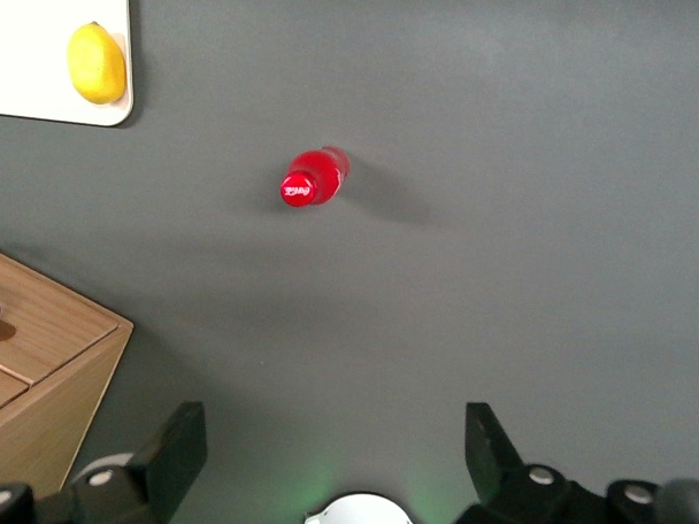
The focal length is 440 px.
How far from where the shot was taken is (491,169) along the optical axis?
20.61 inches

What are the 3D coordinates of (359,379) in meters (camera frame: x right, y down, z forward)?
(0.014, 0.166, 0.626)

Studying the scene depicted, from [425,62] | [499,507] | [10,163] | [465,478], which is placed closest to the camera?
[499,507]

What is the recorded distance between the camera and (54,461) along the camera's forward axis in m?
0.60

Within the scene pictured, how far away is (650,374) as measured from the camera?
59.1 centimetres

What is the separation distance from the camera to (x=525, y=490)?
90 millimetres

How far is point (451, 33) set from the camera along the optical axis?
1.581 ft

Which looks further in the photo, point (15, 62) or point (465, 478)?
point (465, 478)

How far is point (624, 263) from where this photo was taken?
546mm

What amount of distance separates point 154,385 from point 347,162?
43.4cm

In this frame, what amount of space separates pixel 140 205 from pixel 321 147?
246 mm

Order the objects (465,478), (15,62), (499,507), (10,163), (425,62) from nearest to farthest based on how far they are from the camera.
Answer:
1. (499,507)
2. (425,62)
3. (15,62)
4. (10,163)
5. (465,478)

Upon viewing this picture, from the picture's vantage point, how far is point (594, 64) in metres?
0.48

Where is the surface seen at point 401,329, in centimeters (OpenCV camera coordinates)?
(7.0, 9.1, 59.7)

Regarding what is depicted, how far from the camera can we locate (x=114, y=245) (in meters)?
0.59

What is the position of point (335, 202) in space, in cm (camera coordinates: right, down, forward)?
(-1.8, -7.4, 55.1)

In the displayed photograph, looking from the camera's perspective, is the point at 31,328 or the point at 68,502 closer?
the point at 68,502

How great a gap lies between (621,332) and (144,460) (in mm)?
623

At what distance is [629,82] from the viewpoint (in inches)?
18.99

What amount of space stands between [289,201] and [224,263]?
25.7 centimetres

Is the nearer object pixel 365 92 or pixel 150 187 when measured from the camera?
pixel 365 92

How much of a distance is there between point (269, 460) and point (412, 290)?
0.35 meters

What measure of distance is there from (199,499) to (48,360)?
0.37 meters
